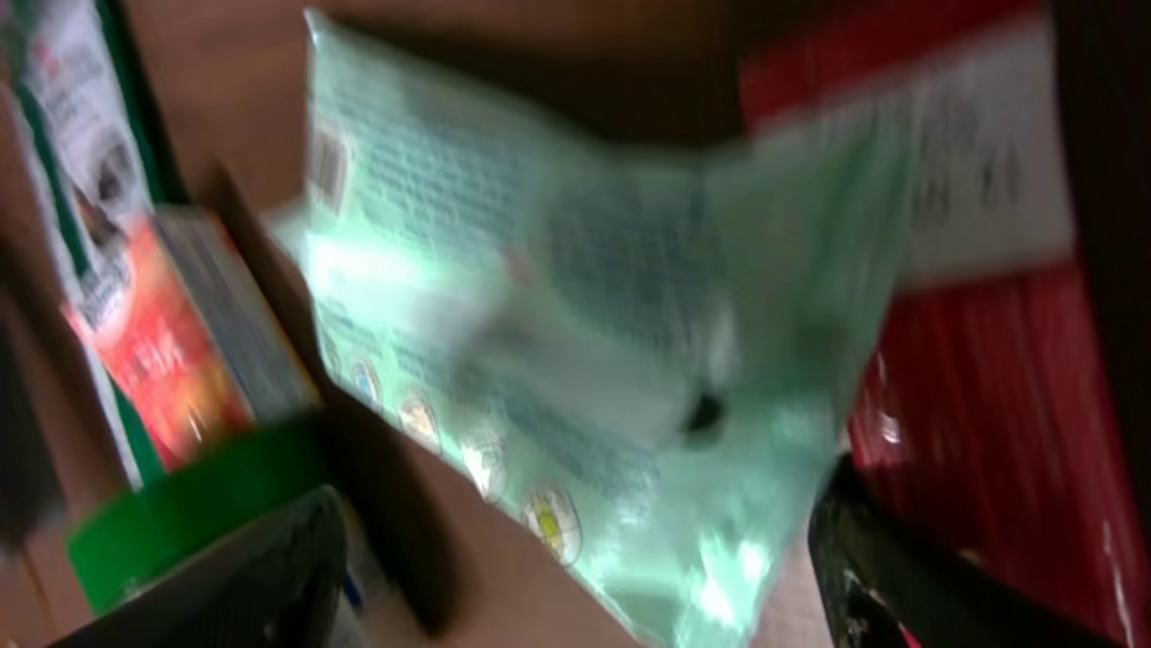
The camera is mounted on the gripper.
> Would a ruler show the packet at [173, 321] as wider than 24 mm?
yes
